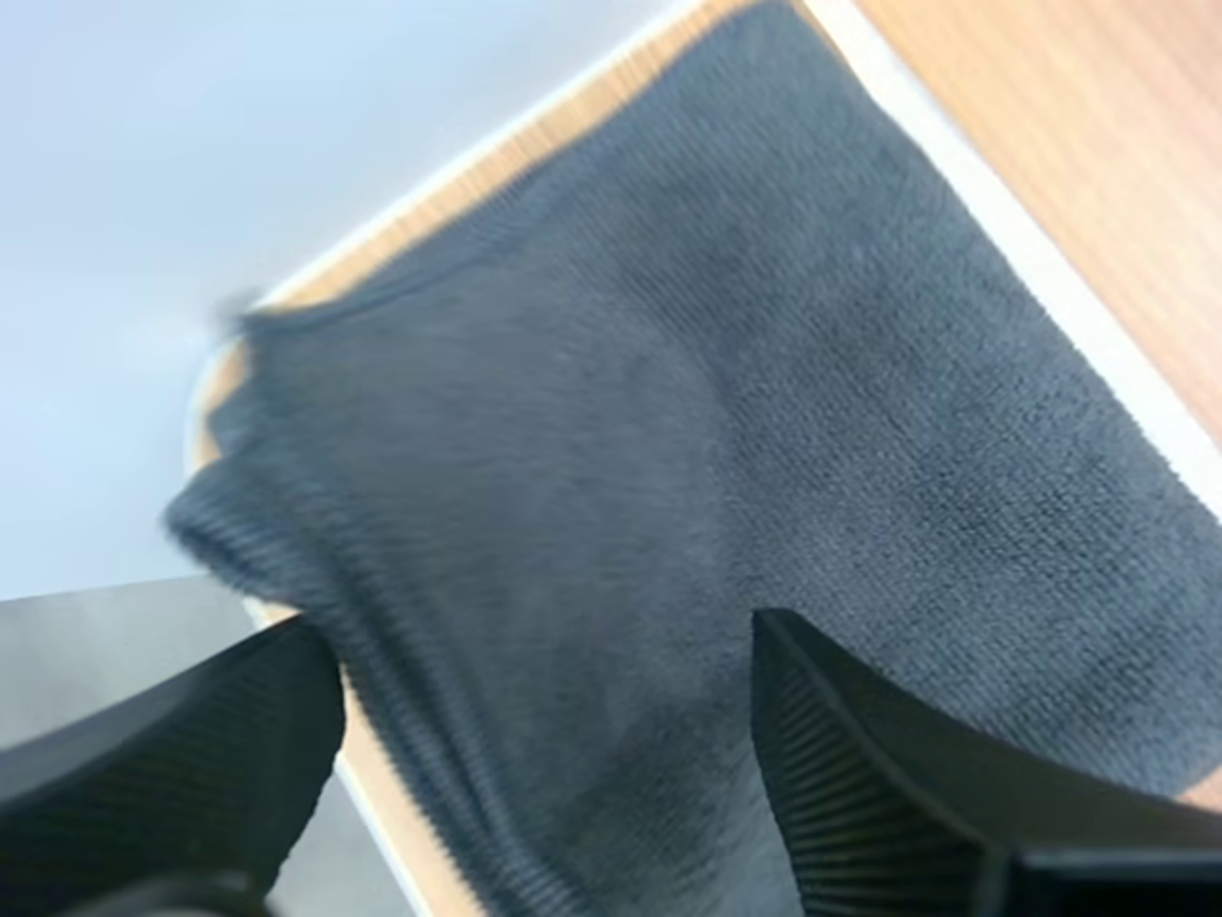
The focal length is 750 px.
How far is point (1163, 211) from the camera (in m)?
0.197
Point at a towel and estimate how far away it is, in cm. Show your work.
Location: (650, 461)
Endpoints: (415, 796), (1036, 300)
Span in pixels = sqrt((1036 - 415)^2 + (796 - 300)^2) = 795 px
True span: about 22.7 cm
Distance from the camera = focal length * true span / span in pixels = 750 * 22.7 / 795 = 21.4 cm
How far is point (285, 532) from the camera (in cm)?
23.2
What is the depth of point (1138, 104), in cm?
20.1
